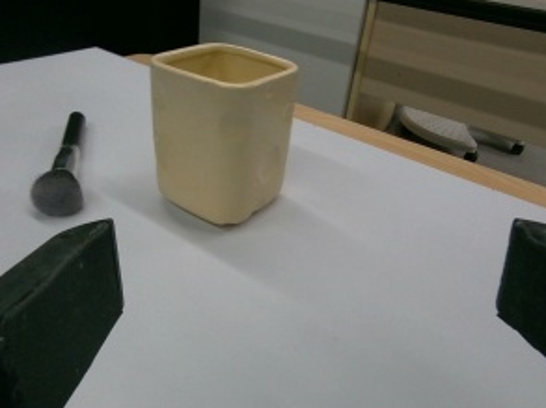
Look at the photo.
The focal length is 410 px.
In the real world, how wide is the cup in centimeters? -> 9.5 cm.
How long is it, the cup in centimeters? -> 13.7 cm.
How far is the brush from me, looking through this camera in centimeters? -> 28.7 cm.
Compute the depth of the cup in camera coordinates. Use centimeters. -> 23.5 cm.
